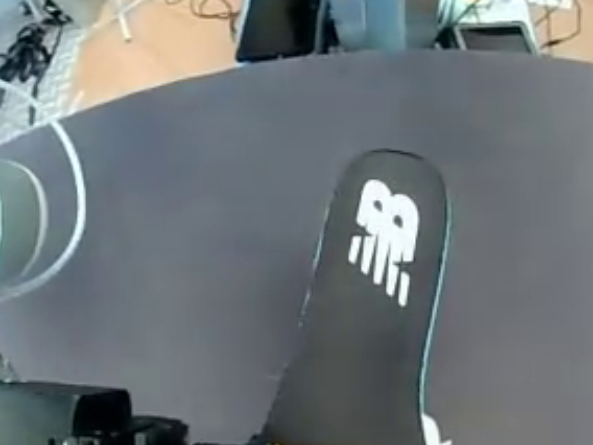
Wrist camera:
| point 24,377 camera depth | 54.4 cm |
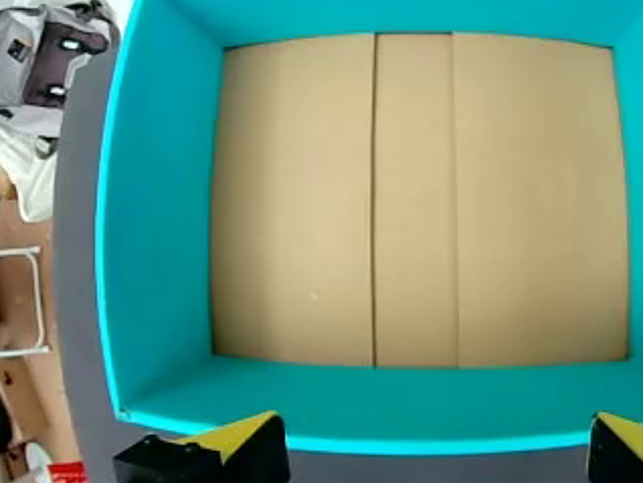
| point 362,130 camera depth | 33.8 cm |
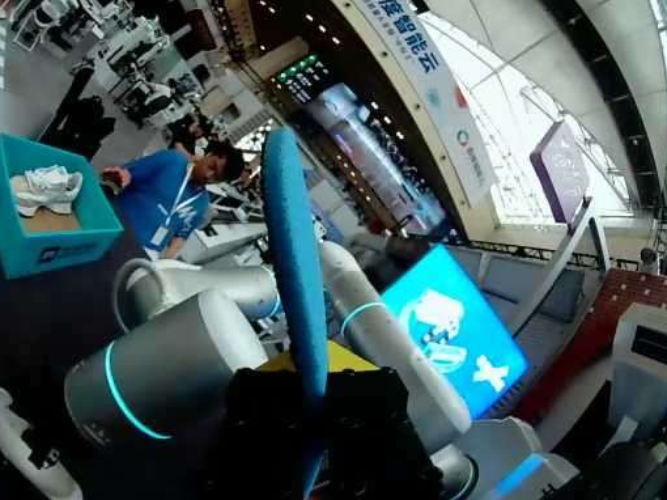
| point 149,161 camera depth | 113.4 cm |
